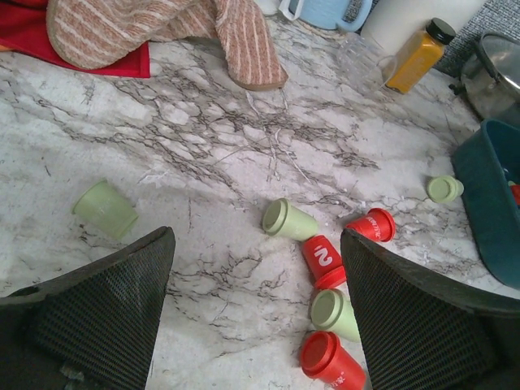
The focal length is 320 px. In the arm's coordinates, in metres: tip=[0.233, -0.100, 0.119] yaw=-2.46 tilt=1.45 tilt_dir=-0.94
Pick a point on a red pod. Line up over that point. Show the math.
Red pod: at (323, 260)
Spot straight below the gripper: (196, 296)
Error right in the image ≈ 0.100 m
Error up in the image ≈ 0.032 m
Image right, in the arm's axes = (cos(yaw), sin(yaw)) = (cos(-2.46), sin(-2.46)) = (-0.777, -0.630)
Image up, in the arm's axes = (-sin(yaw), cos(yaw)) = (0.630, -0.777)
Move = error right × image right + error up × image up = 0.100 × (-0.777, -0.630) + 0.032 × (0.630, -0.777) = (-0.058, -0.088) m
New position = tip + move = (0.233, -0.100) + (-0.058, -0.088) = (0.175, -0.188) m
Distance to move = √((-0.058)² + (-0.088)²) = 0.105 m
Lined up before moving (within 0.02 m)? 0.105 ≥ 0.02, so no
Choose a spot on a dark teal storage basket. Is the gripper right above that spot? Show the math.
Dark teal storage basket: at (488, 158)
Spot straight below the gripper: (196, 296)
Error right in the image ≈ 0.356 m
Error up in the image ≈ 0.199 m
Image right, in the arm's axes = (cos(yaw), sin(yaw)) = (cos(-2.46), sin(-2.46)) = (-0.777, -0.630)
Image up, in the arm's axes = (-sin(yaw), cos(yaw)) = (0.630, -0.777)
Move = error right × image right + error up × image up = 0.356 × (-0.777, -0.630) + 0.199 × (0.630, -0.777) = (-0.151, -0.379) m
New position = tip + move = (0.233, -0.100) + (-0.151, -0.379) = (0.082, -0.479) m
Distance to move = √((-0.151)² + (-0.379)²) = 0.408 m
Lined up (within 0.02 m)? 0.408 ≥ 0.02, so no
